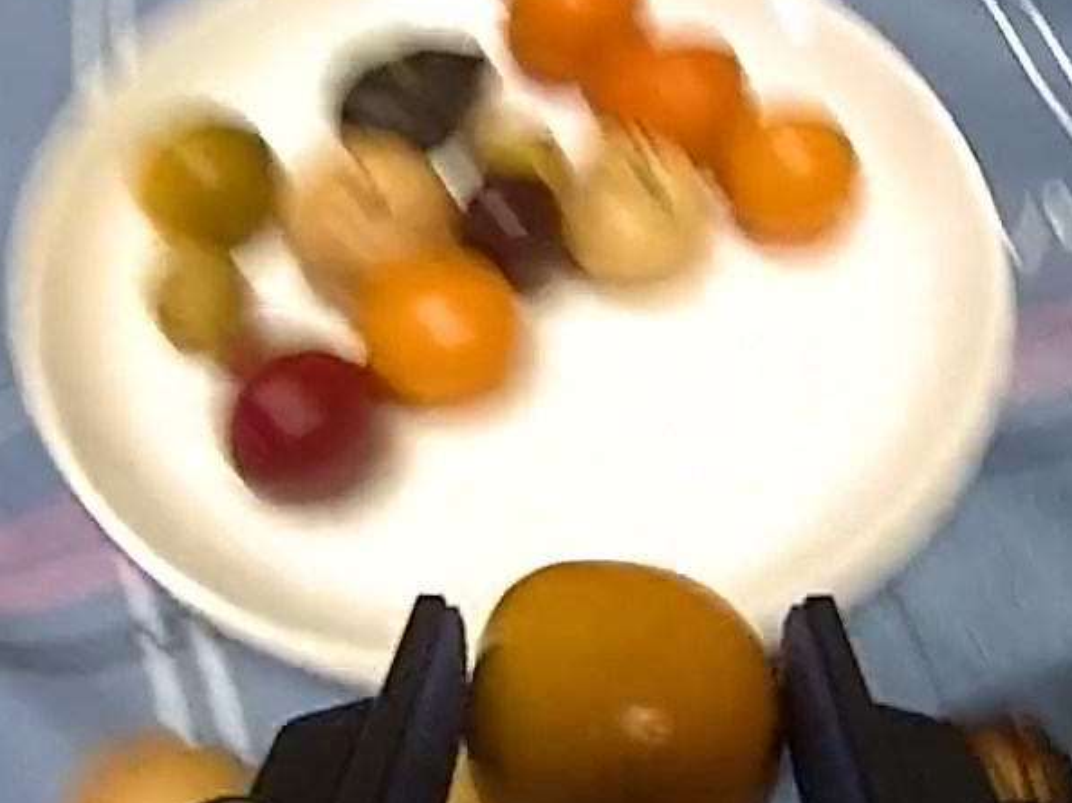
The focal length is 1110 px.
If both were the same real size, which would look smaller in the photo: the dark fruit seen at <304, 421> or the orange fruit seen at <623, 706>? the dark fruit
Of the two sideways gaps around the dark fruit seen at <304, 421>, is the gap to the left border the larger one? no
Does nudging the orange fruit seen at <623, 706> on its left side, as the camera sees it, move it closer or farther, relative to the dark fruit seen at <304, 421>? farther
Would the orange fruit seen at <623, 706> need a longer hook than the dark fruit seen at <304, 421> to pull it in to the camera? no
